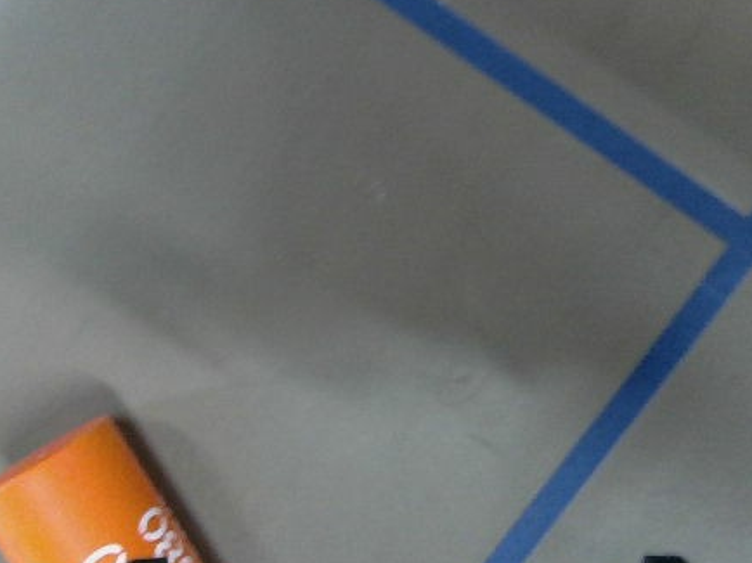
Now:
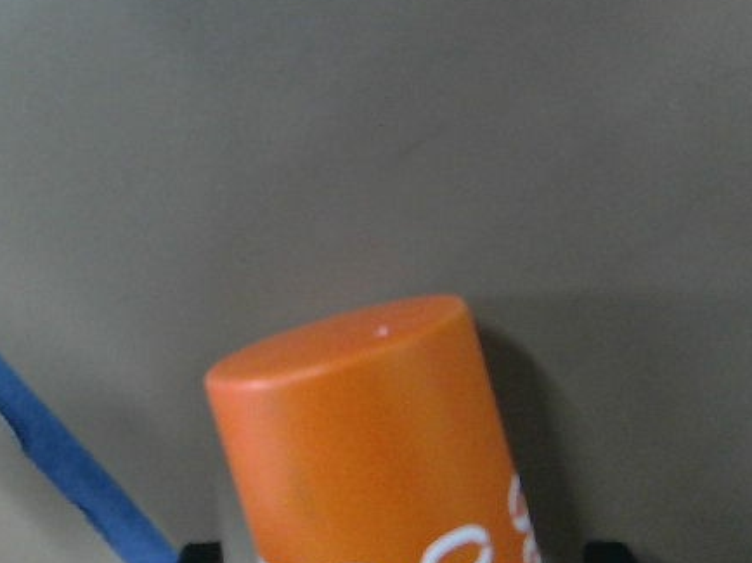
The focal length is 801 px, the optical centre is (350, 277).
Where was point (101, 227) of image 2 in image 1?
out of view
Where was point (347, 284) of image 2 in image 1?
[67, 414]
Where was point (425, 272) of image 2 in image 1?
[108, 397]
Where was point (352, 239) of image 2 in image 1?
[63, 388]
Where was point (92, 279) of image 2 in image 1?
out of view
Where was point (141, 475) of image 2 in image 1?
out of view
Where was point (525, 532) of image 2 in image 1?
[156, 538]
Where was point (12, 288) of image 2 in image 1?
out of view
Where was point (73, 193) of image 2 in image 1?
out of view
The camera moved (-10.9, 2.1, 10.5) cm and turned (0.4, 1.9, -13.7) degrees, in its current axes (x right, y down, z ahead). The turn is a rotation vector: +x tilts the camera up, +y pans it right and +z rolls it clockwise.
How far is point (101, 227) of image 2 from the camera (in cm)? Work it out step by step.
Match in image 1: out of view, so can't triangulate
Depth ≈ 15.7 cm
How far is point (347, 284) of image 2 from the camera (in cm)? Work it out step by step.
Match in image 1: (67, 414)
Lens distortion: small
With the camera's turn undone = (67, 414) rotated by (-0.4, -1.9, 13.7) degrees = (11, 346)
Parallax in x = 11 - 347 = -336 px
Pixels from centre = 11 - 350 = -339 px
Depth = (focal length × move right - pixels from centre × move ahead) / parallax = (801 × (-10.9) - (-339) × 10.5) / (-336) = (-8730.9 - (-3559.5)) / (-336) = -5171.4 / (-336) = 15.4 cm
